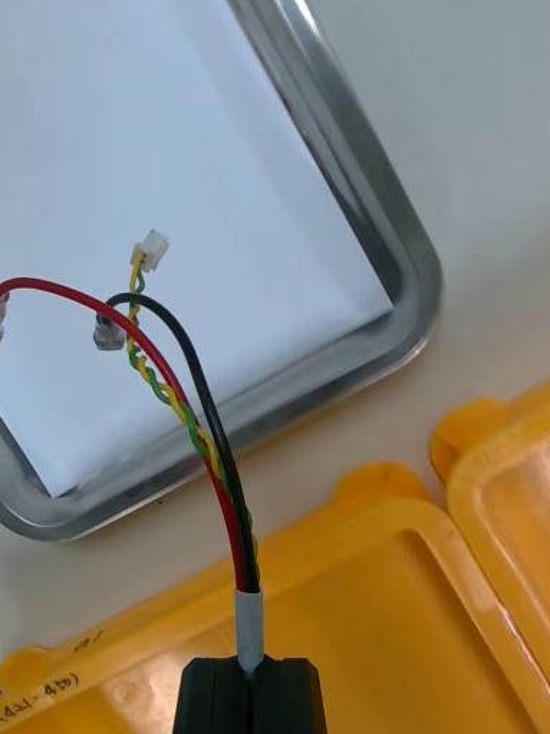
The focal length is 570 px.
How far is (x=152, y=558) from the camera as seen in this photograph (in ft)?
1.063

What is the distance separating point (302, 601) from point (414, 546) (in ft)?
0.236

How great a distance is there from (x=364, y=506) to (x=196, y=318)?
0.125 m

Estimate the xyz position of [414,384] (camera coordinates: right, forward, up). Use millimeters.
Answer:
(72, 295, -9)

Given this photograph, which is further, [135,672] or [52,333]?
[135,672]

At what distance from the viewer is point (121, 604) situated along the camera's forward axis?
1.088 feet

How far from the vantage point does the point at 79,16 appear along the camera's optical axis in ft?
0.871

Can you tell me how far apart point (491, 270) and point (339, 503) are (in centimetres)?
13.9

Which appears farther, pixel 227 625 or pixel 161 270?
pixel 227 625

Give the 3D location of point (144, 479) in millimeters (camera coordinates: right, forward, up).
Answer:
(-66, 283, -57)

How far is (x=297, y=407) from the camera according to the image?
0.269 metres

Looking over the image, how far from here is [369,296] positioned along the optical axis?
0.282m

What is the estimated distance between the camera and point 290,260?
283 millimetres

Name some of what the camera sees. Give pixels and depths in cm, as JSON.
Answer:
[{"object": "orange bin", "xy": [392, 632], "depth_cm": 32.3}]

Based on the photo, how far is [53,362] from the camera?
0.299 meters

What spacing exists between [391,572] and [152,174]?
9.70 inches

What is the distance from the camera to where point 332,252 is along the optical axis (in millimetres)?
281
